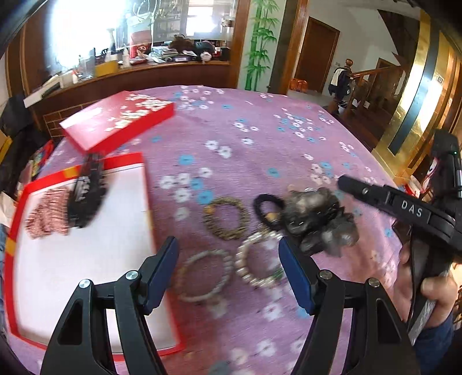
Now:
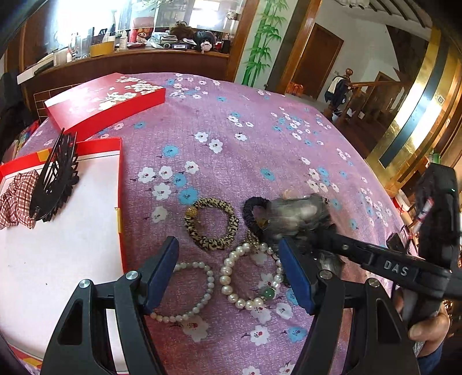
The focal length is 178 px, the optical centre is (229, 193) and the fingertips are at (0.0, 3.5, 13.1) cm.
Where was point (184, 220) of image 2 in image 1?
[203, 217]
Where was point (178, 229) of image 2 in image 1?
[199, 224]
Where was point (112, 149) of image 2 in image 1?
[134, 162]
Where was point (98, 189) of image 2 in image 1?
[125, 197]
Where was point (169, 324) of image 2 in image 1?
[194, 303]
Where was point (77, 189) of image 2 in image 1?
[106, 199]
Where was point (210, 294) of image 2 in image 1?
[229, 275]
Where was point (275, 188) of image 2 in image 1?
[281, 184]
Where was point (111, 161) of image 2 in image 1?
[133, 173]
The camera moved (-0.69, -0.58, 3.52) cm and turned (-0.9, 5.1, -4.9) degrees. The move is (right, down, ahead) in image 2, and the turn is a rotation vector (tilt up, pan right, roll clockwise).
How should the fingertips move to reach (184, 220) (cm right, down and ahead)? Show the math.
In image 1: (203, 217)
Lens distortion: small
Corrected for the turn = (203, 217) rotated by (0.9, -5.1, 4.9) degrees = (185, 212)
Parallax in y = 212 - 220 = -8 px, too small to triangulate
Estimated depth ≈ 18.1 cm
Right of the camera ≈ -4.7 cm
Down from the camera ≈ 2.9 cm
Offset = (right, down, depth) - fingertips = (-4.7, 2.9, 18.1) - (0.0, 3.5, 13.1) = (-4.7, -0.6, 5.0) cm
Would the fingertips close on that exact spot? no
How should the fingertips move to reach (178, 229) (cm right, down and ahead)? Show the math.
In image 1: (199, 224)
Lens distortion: small
Corrected for the turn = (199, 224) rotated by (0.9, -5.1, 4.9) degrees = (180, 218)
Parallax in y = 218 - 229 = -11 px
Pixels from centre = 218 - 193 = 25 px
Depth = (focal length * move down - pixels from centre * move ahead) / parallax = (178 * (-0.58) - 25 * 3.52) / (-11) = (-103.24 - 88) / (-11) = -191.24 / (-11) = 17.4 cm
Right of the camera ≈ -5.2 cm
Down from the camera ≈ 3.7 cm
Offset = (right, down, depth) - fingertips = (-5.2, 3.7, 17.4) - (0.0, 3.5, 13.1) = (-5.2, 0.2, 4.3) cm
Would the fingertips close on that exact spot? no
